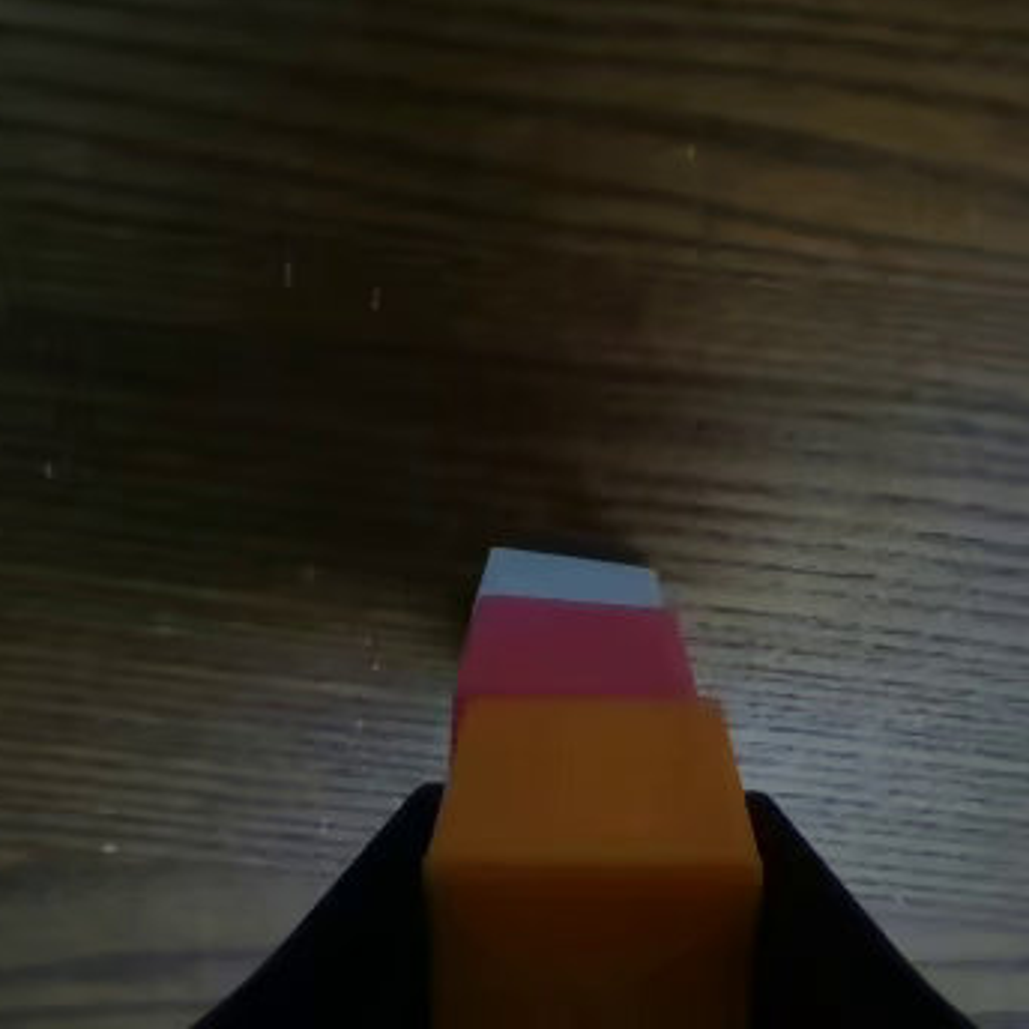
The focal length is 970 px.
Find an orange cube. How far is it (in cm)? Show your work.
Pixel: (590, 868)
Opposite edges: (426, 862), (758, 862)
Apparent size = 758 - 426 = 332 px
Real size ≈ 2.6 cm
Distance from the camera = focal length · real size / apparent size = 970 · 2.6 / 332 = 7.6 cm
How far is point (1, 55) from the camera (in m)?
0.134
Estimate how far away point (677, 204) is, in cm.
13.9
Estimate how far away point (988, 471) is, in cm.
14.8
